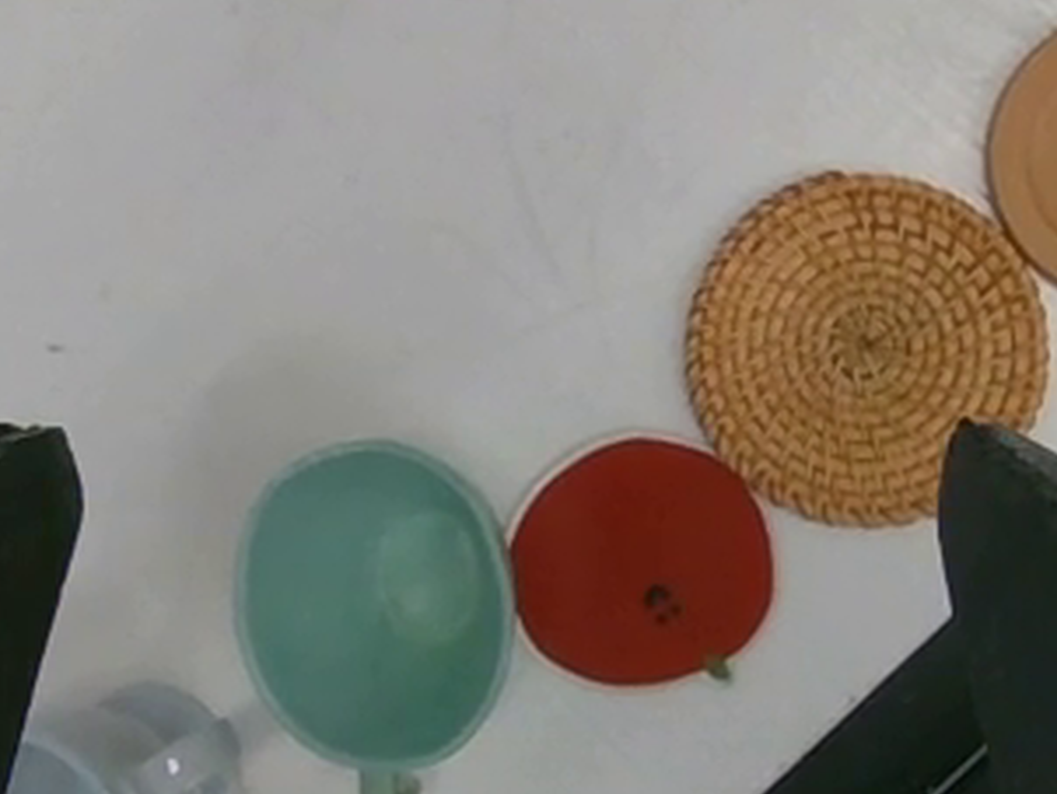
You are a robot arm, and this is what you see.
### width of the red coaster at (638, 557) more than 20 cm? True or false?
False

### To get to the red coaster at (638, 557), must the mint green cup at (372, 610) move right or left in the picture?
Right

